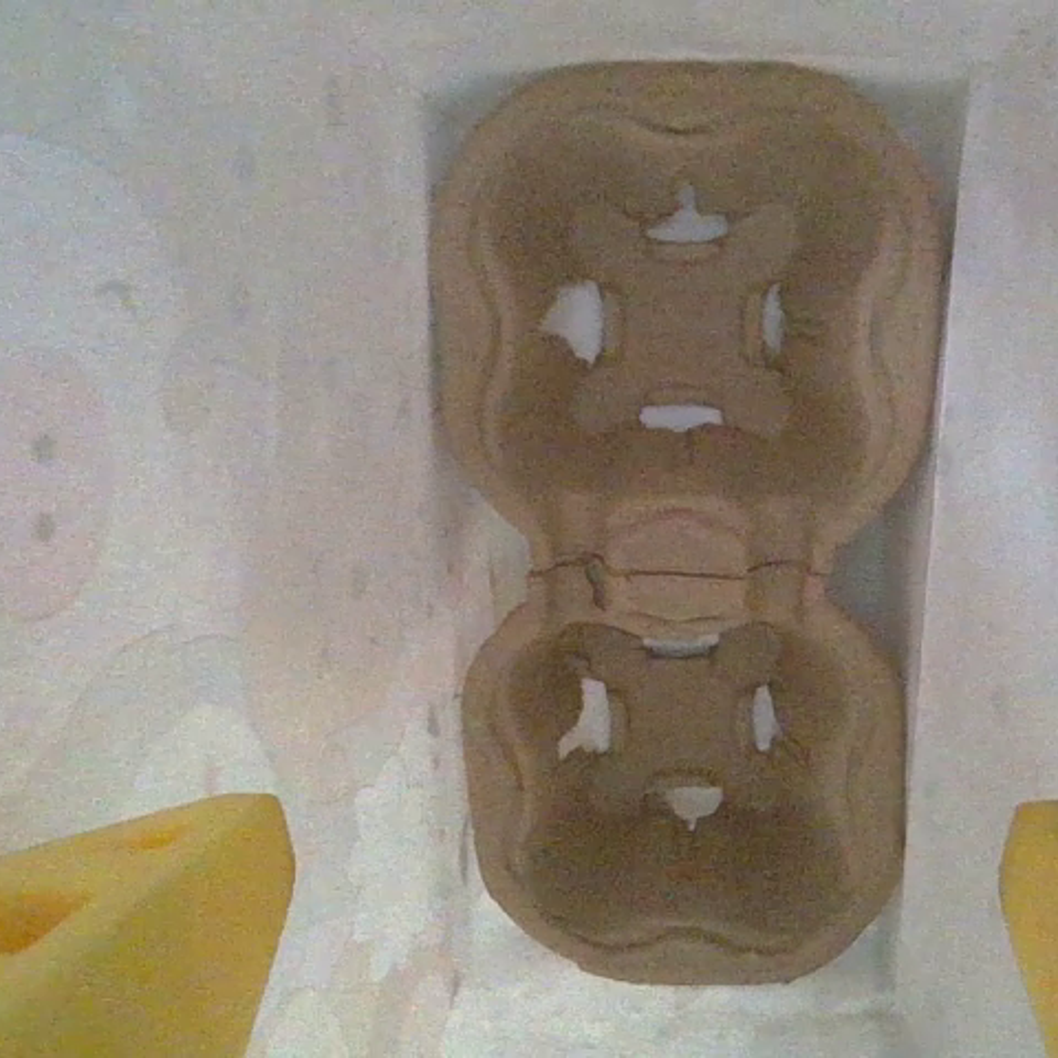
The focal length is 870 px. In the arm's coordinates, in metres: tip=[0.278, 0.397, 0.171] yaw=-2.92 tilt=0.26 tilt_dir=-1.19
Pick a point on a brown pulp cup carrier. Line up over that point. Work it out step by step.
Brown pulp cup carrier: pixel (675, 611)
Where the gripper would land: (664, 577)
Offset right in the picture ~ 0.002 m
Offset up in the picture ~ -0.009 m
Picture right, in the arm's axes = (cos(yaw), sin(yaw)) = (cos(-2.92), sin(-2.92)) = (-0.976, -0.220)
Picture up, in the arm's axes = (-sin(yaw), cos(yaw)) = (0.220, -0.976)
Move = offset right * picture right + offset up * picture up = 0.002 * (-0.976, -0.220) + (-0.009) * (0.220, -0.976) = (-0.004, 0.008) m
Target = tip + move = (0.278, 0.397) + (-0.004, 0.008) = (0.274, 0.405) m
Distance to move = sqrt((-0.004)**2 + 0.008**2) = 0.009 m
Lined up already (within 0.02 m)? 0.009 < 0.02, so yes
